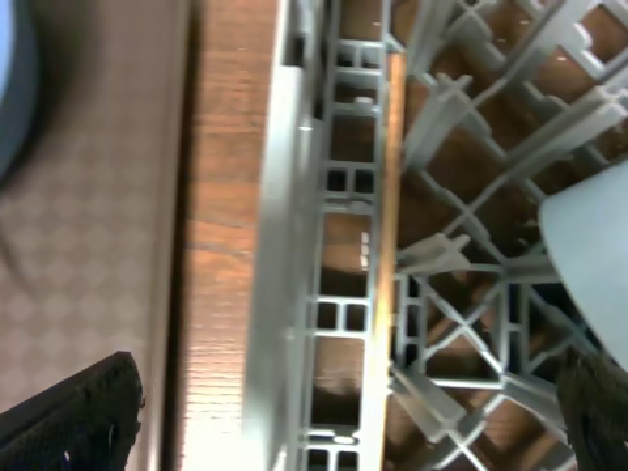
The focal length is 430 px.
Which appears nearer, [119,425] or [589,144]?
[119,425]

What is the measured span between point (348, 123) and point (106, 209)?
137 millimetres

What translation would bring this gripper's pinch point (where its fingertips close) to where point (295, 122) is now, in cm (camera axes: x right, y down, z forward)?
(-1.1, -7.0, 3.9)

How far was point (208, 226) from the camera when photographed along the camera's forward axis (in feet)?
0.75

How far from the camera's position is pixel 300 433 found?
0.17m

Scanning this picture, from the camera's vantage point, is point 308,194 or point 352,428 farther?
point 352,428

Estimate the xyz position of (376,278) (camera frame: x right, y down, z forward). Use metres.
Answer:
(0.030, 0.020, 0.201)

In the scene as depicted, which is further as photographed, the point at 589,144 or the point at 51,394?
the point at 589,144

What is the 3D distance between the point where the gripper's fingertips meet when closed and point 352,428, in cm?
12.0

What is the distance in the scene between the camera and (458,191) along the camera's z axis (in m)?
0.22

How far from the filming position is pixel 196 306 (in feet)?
0.73

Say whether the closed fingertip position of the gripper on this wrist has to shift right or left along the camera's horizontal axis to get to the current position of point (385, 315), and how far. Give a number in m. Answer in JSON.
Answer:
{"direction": "right", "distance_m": 0.026}

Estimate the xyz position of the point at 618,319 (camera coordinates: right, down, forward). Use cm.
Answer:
(8.9, 2.5, 11.8)

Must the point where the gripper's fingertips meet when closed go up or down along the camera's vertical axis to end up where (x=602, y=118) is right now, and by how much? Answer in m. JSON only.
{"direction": "up", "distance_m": 0.074}

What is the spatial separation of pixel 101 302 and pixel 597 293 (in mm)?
220

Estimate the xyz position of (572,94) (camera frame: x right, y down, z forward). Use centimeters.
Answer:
(14.3, -7.8, 22.4)

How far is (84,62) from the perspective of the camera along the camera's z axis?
0.804 feet

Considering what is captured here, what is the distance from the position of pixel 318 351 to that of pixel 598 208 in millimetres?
139

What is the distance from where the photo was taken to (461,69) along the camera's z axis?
0.761ft

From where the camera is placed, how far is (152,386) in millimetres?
215

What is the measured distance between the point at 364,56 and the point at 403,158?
0.216 feet

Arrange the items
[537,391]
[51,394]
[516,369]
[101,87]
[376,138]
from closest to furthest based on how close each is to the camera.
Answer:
[51,394] < [537,391] < [516,369] < [376,138] < [101,87]

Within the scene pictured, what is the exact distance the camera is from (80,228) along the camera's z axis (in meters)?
0.23

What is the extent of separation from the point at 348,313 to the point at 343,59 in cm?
13.6

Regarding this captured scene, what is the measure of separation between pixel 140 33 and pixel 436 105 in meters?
0.19

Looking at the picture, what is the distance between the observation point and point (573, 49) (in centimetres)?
22.1

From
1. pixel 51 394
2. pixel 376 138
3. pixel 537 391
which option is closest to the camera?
pixel 51 394
